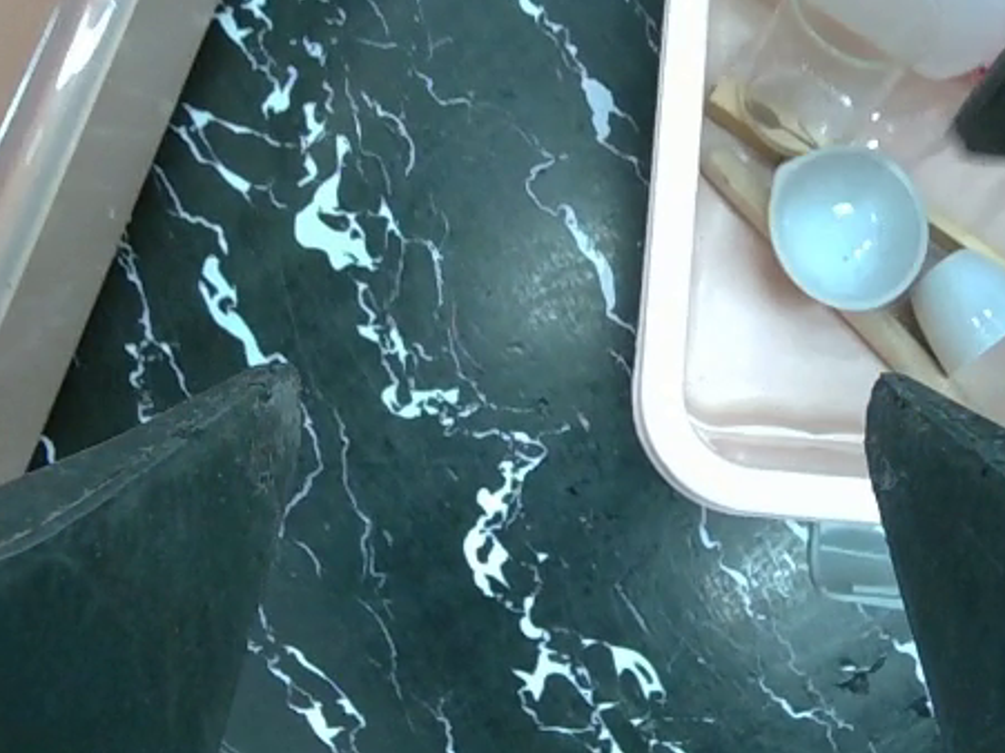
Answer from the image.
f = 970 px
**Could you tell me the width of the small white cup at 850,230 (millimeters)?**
roughly 63 mm

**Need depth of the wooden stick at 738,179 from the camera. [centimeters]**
About 40.1 cm.

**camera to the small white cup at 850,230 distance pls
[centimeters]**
The small white cup at 850,230 sits about 37.4 cm away.

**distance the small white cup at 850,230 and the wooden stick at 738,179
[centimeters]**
Estimated: 5.3 cm.

